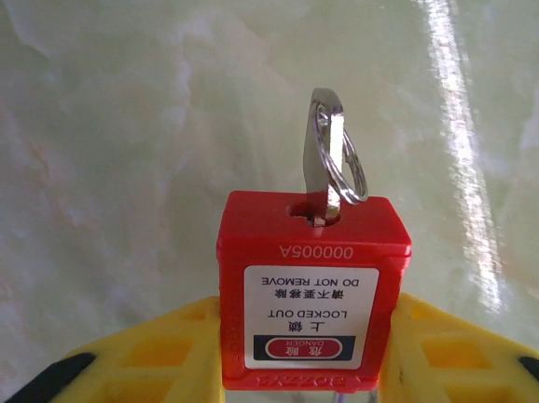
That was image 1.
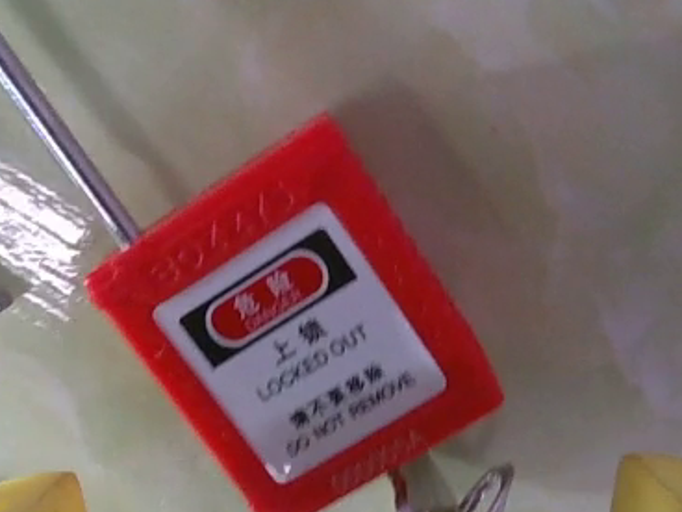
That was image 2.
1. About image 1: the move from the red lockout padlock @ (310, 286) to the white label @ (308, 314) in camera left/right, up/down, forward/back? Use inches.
Left 0.0 inches, down 0.3 inches, forward 0.1 inches
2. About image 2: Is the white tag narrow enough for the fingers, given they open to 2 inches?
Yes
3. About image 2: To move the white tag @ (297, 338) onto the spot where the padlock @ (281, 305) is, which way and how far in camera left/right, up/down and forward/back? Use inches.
Left 0.1 inches, up 0.2 inches, back 0.0 inches
